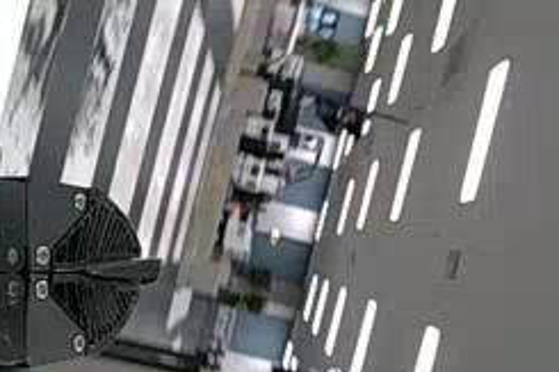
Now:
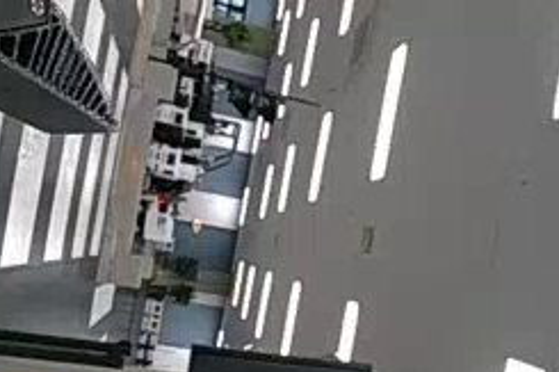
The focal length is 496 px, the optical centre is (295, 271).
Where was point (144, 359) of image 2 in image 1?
[214, 364]
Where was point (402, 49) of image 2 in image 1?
[503, 66]
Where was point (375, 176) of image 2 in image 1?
[464, 198]
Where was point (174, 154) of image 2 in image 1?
[258, 165]
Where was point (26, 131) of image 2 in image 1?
[124, 141]
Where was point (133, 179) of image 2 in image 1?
[217, 189]
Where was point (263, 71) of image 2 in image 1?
[350, 87]
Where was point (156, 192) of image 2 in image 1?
[237, 202]
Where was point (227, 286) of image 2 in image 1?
[299, 299]
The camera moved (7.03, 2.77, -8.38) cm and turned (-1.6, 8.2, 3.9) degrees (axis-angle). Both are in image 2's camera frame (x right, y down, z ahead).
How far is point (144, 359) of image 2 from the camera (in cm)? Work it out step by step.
Match in image 1: (214, 364)
Lens distortion: small
Corrected for the turn = (214, 364) rotated by (1.6, -8.2, -3.9) degrees = (146, 360)
Disparity in x = 146 − 144 = 2 px, too small to triangulate
Estimated depth ≈ 1228.1 cm
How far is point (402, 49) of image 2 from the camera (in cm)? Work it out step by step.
Match in image 1: (503, 66)
Lens distortion: small
Corrected for the turn = (503, 66) rotated by (1.6, -8.2, -3.9) degrees = (412, 49)
Disparity in x = 412 − 402 = 10 px
Pixels from centre = 412 − 295 = 117 px
Depth = (focal length × move right − pixels from centre × move ahead) ÷ disparity = (496 × 7.03 − 117 × (-8.38)) ÷ 10 = (3486.88 − (-980.46)) ÷ 10 = 4467.34 ÷ 10 = 446.7 cm
